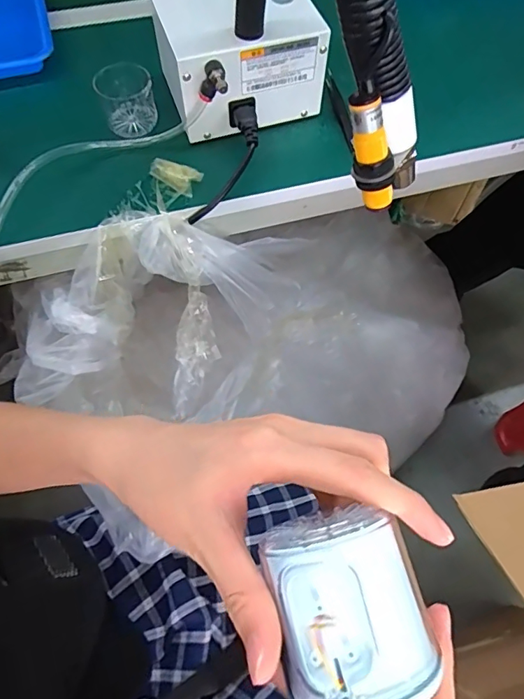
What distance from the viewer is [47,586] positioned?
41.4cm

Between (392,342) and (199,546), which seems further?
(392,342)

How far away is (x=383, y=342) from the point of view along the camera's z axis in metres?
0.736

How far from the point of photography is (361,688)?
16.8 cm

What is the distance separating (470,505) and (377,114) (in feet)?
0.921

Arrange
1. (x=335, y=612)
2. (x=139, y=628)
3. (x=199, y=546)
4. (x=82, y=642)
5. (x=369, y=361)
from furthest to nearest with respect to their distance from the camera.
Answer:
(x=369, y=361), (x=139, y=628), (x=82, y=642), (x=199, y=546), (x=335, y=612)

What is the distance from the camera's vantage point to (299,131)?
0.535 metres

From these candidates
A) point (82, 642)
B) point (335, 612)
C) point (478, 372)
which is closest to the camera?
point (335, 612)

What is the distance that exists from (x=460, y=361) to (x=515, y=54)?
0.520 metres

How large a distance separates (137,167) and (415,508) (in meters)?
0.469

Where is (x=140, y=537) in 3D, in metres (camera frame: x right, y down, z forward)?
(-0.110, 0.167, 0.457)

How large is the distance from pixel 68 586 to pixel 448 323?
71.3cm

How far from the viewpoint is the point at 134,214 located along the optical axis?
1.580ft

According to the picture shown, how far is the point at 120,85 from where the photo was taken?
1.803 feet

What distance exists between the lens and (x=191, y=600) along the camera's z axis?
0.477 meters

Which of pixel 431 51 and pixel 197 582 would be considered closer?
pixel 197 582

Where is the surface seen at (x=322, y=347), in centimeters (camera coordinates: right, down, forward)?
(8.2, -0.5, 65.0)

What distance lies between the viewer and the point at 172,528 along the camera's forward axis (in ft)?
0.709

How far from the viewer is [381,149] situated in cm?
25.2

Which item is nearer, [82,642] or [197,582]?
[82,642]

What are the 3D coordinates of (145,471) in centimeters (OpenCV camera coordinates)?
(-5.3, 5.5, 23.0)

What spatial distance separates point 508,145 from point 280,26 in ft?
0.946

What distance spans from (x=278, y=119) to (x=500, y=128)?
0.257 metres
